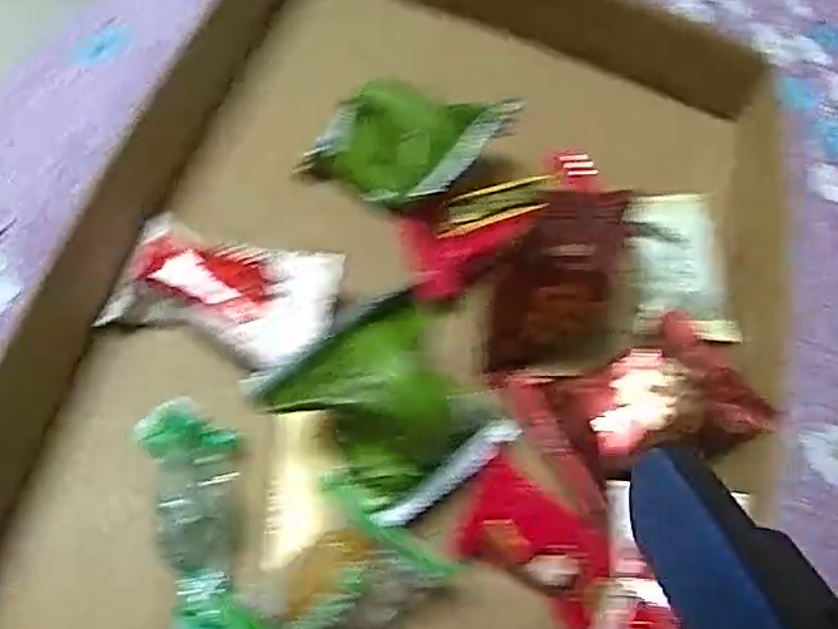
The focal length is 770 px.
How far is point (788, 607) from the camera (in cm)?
6.5
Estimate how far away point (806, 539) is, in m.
0.201
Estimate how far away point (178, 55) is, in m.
0.240
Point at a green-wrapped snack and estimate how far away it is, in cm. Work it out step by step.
Pixel: (388, 143)
Edges: (397, 208), (418, 91)
Span in pixels = √((418 - 397)² + (208 - 91)²) = 119 px
Real span ≈ 3.7 cm
Depth = focal length × real span / span in pixels = 770 × 3.7 / 119 = 23.9 cm
